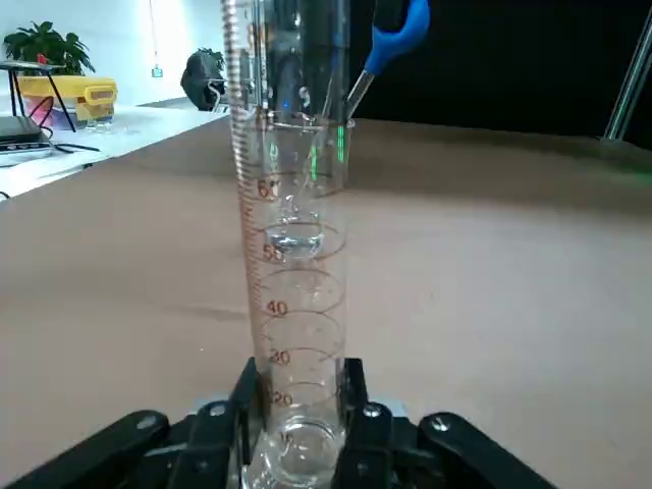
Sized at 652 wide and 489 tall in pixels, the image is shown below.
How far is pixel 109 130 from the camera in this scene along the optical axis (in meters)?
0.85

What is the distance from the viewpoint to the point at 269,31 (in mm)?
90

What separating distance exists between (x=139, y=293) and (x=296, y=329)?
0.23 m

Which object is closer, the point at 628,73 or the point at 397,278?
the point at 397,278

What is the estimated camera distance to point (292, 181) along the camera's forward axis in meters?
0.10

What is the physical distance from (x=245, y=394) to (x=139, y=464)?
0.110ft

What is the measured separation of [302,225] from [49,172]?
23.59 inches

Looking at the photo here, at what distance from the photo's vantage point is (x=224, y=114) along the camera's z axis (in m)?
1.17

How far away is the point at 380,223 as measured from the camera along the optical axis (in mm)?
465

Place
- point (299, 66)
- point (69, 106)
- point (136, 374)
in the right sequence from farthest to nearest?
point (69, 106) → point (136, 374) → point (299, 66)

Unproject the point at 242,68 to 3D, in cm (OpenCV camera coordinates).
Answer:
(-2.0, -4.3, 9.4)

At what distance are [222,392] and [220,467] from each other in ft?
0.49

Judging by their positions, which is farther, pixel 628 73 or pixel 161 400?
pixel 628 73

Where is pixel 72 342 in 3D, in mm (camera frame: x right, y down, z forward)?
(-161, 58, 247)

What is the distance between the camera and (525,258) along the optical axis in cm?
40.5

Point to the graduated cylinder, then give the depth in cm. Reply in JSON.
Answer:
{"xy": [297, 254], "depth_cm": 11.1}

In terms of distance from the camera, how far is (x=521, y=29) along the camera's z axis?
112.9 centimetres

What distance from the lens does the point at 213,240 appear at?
393 mm
